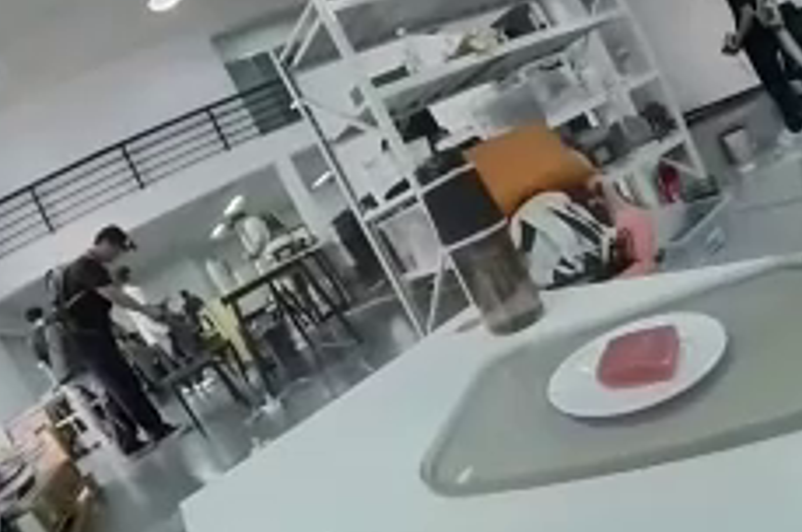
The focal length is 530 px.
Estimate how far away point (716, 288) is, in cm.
49.0
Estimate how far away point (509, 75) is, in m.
2.860
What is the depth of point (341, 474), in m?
0.557
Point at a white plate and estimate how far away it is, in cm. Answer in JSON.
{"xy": [576, 393], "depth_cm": 43.3}
